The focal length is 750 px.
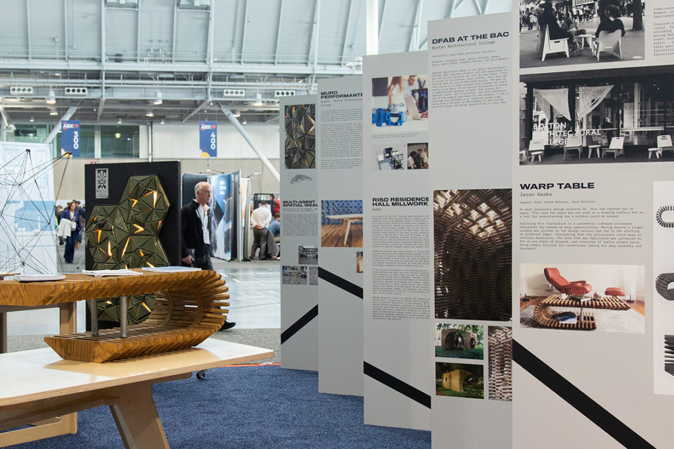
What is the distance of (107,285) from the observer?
262 cm

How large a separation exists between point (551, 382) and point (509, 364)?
734 millimetres

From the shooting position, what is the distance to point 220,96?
20.6 m

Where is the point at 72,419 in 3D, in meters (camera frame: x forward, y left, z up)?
(4.19, 1.52, -1.12)

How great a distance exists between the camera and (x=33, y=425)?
411 centimetres

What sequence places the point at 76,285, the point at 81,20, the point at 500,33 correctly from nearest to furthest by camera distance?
the point at 76,285
the point at 500,33
the point at 81,20

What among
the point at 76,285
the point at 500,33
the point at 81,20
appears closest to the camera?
the point at 76,285

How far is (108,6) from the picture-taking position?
17931 mm

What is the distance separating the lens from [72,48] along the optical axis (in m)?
18.4

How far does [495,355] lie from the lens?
3.64 metres

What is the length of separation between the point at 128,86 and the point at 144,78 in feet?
1.64

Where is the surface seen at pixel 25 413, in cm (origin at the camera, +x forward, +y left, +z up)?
(257, 110, -67)

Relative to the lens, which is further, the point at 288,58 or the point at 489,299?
the point at 288,58

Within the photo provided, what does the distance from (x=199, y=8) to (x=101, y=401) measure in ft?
55.3

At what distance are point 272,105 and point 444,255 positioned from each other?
65.1ft

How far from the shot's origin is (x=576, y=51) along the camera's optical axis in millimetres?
2866

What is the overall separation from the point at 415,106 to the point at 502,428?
183 centimetres

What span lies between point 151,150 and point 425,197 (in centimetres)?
2123

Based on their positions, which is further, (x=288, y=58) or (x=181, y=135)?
(x=181, y=135)

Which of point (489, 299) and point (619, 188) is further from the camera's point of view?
point (489, 299)

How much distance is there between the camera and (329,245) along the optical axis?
520cm

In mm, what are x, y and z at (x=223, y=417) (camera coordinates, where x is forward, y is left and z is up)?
(4522, 697, -1179)

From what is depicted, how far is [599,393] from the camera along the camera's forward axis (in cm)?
287
